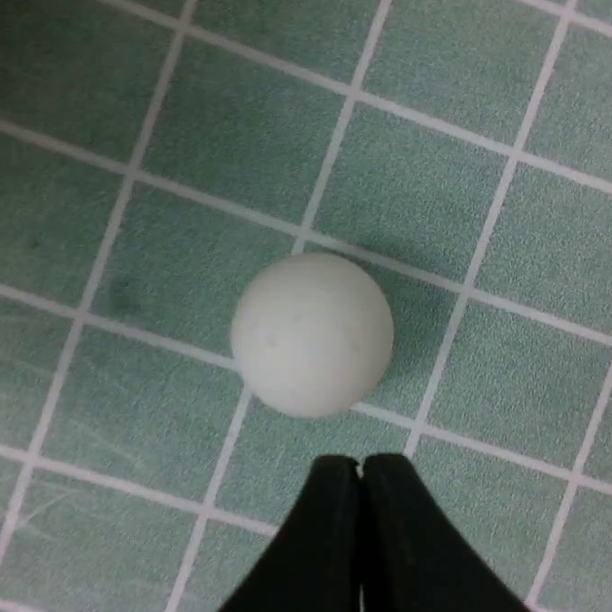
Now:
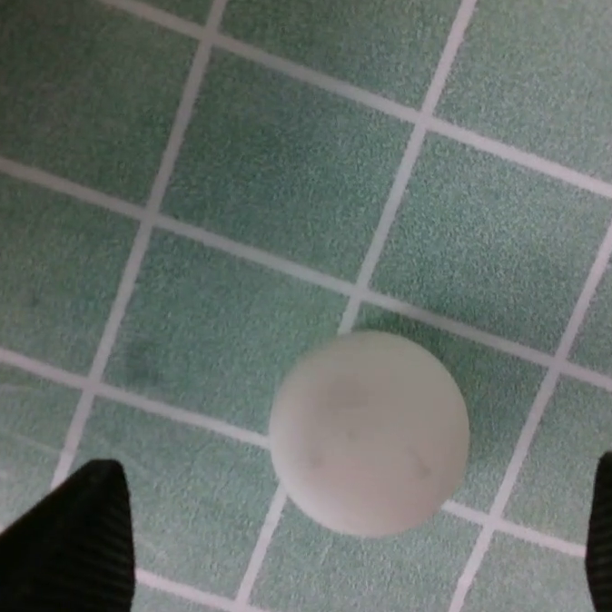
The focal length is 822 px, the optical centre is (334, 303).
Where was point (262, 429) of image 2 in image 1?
[225, 351]
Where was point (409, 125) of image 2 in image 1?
[342, 97]
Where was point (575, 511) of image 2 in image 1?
[485, 414]
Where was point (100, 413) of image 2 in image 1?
[88, 339]
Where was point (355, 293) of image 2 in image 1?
[300, 234]
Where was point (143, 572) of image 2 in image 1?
[122, 481]
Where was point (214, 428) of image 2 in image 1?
[187, 350]
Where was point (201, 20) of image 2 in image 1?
[176, 14]
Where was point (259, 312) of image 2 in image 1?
[222, 251]
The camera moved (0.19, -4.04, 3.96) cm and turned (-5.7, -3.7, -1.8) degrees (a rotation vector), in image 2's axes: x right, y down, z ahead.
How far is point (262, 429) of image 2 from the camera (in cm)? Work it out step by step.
Same point in image 1: (225, 351)
Lens distortion: small
With the camera's turn undone = (225, 351) rotated by (5.7, 3.7, 1.8) degrees = (279, 266)
Disparity in y = 266 - 429 = -163 px
Pixels from centre = 266 - 303 = -37 px
Depth = (focal length * move down - pixels from centre * move ahead) / disparity = (822 * (-4.04) - (-37) * 3.96) / (-163) = (-3320.88 - (-146.52)) / (-163) = -3174.36 / (-163) = 19.5 cm
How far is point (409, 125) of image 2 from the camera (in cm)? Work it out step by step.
Same point in image 1: (342, 97)
Lens distortion: small
With the camera's turn undone = (342, 97) rotated by (5.7, 3.7, 1.8) degrees = (404, 8)
Disparity in y = 8 - 125 = -117 px
Pixels from centre = 8 - 303 = -295 px
Depth = (focal length * move down - pixels from centre * move ahead) / disparity = (822 * (-4.04) - (-295) * 3.96) / (-117) = (-3320.88 - (-1168.2)) / (-117) = -2152.68 / (-117) = 18.4 cm
